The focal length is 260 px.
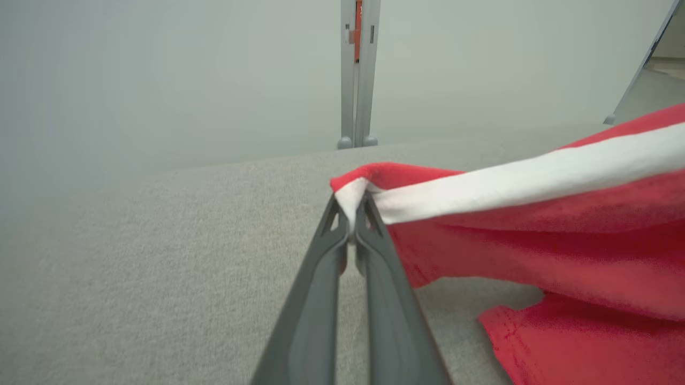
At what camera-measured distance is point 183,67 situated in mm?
519

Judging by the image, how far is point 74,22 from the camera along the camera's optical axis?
0.432m

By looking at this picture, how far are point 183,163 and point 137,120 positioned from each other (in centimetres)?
12.9

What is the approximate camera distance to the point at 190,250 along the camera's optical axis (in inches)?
8.86

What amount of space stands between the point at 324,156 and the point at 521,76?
67.5 cm

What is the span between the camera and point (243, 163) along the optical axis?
35.1 cm

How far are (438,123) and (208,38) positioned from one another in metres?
0.593

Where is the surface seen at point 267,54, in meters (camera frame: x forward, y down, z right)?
(0.545, -0.273, -0.156)

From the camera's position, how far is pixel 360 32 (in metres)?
0.562

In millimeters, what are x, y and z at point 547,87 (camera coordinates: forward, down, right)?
(753, -288, 603)

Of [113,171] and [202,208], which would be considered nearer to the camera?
[202,208]

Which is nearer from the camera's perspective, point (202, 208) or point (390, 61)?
point (202, 208)

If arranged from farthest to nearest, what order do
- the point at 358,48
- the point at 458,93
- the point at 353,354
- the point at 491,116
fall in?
1. the point at 491,116
2. the point at 458,93
3. the point at 358,48
4. the point at 353,354

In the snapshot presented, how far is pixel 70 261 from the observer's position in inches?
8.58

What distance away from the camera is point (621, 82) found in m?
0.810

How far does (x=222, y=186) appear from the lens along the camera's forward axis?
0.996 feet

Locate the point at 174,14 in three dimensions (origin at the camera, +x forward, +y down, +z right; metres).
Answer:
(0.466, -0.314, -0.310)

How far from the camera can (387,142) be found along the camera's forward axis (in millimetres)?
736

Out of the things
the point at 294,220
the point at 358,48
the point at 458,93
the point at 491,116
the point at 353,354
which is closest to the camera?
the point at 353,354

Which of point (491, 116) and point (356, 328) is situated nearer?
point (356, 328)

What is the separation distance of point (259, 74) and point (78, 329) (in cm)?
51.9

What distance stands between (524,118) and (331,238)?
0.943 meters

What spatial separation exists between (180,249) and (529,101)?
0.934m
